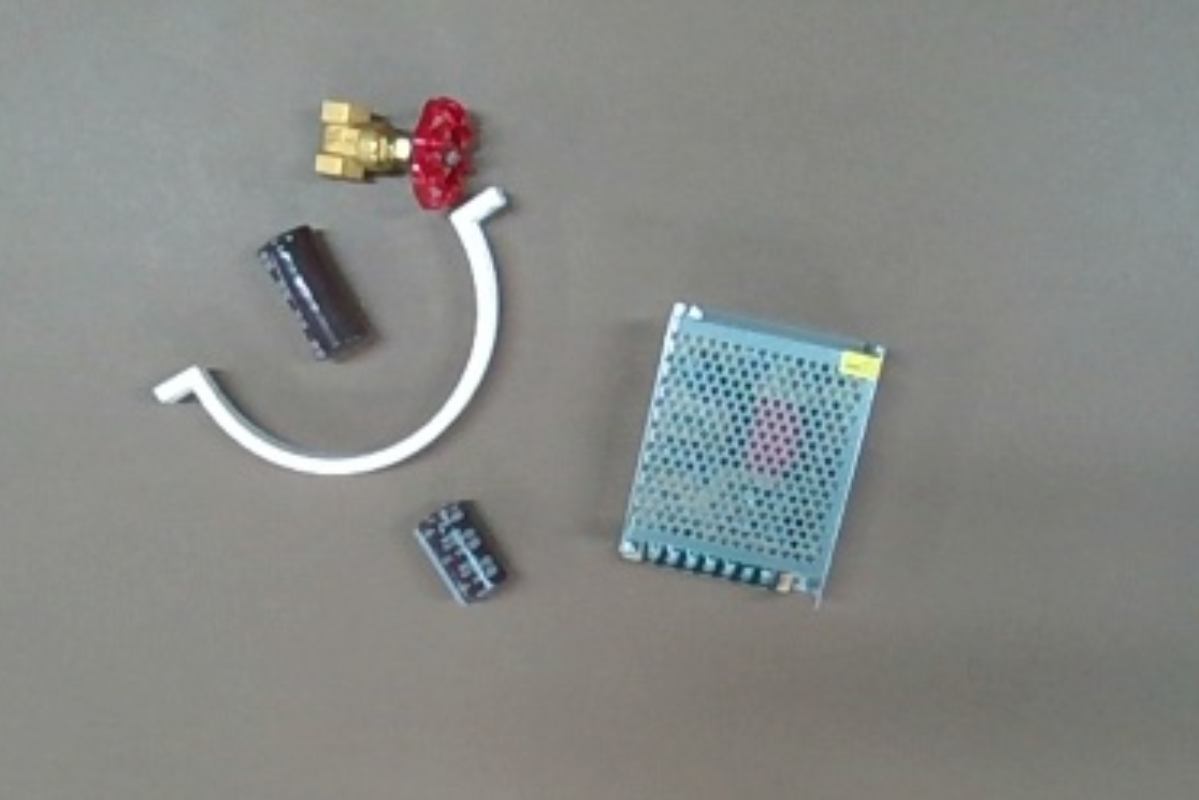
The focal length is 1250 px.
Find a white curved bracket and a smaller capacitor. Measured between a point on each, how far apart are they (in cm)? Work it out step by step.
White curved bracket: pixel (188, 385), depth: about 62.0 cm
Smaller capacitor: pixel (298, 256), depth: about 60.5 cm
Offset in the image plane: about 8.3 cm
Depth offset = 62.0 - 60.5 = 1.5 cm
Total distance = sqrt(offset in the image plane^2 + depth offset^2) = sqrt(8.3^2 + 1.5^2) = 8.4 cm
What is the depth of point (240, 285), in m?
0.632
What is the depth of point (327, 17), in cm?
60.4
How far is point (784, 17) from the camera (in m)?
0.590
